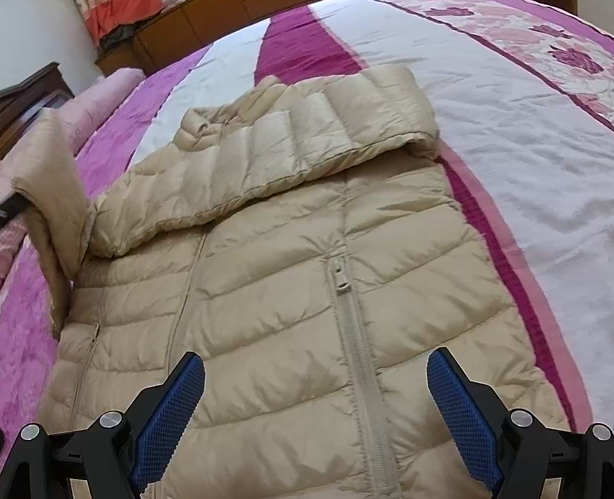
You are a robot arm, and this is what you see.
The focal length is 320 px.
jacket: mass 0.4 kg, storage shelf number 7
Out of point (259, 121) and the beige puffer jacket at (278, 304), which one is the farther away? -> Point (259, 121)
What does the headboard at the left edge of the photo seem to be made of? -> Dark wood
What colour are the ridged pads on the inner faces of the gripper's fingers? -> Blue
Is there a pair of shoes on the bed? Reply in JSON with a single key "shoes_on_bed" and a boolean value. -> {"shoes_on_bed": false}
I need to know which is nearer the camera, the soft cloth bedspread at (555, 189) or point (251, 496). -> Point (251, 496)
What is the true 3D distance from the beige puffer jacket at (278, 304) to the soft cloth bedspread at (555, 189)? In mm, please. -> About 232 mm
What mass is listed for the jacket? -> The jacket's listed mass is 0.4 kg.
